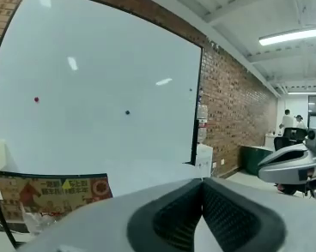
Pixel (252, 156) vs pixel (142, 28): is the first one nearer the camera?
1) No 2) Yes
1) No
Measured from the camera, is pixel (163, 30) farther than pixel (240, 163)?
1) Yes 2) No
2) No
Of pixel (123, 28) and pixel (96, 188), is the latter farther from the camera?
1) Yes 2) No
1) Yes
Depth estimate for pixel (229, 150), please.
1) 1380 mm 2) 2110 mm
2) 2110 mm
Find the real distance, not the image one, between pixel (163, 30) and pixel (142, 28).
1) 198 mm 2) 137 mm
2) 137 mm
